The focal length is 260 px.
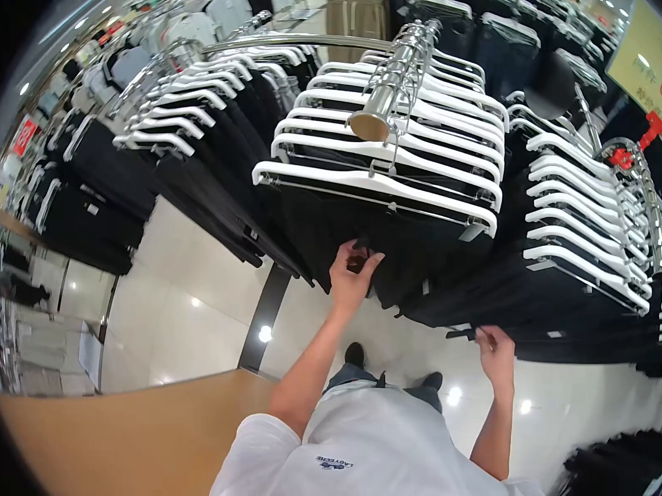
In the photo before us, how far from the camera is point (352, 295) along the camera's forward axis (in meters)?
0.45

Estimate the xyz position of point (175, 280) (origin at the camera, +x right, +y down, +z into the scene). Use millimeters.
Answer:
(-1159, 224, 1623)

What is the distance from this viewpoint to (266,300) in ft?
4.84

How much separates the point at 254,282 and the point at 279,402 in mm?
1179

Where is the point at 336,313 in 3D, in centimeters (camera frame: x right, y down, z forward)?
(0.8, 11.9, 45.1)

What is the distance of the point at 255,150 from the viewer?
1.815ft

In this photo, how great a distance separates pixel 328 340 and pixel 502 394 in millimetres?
350

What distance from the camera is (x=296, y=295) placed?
146.2 cm

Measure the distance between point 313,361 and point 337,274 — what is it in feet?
0.54

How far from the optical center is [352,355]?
1.33m

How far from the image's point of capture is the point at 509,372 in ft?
1.14

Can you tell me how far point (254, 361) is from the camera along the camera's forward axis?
54.56 inches

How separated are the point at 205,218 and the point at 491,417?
1008 mm

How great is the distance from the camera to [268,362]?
1382 mm

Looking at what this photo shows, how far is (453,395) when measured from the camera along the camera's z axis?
258.7cm

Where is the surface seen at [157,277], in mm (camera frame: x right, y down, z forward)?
(-1398, 212, 1682)
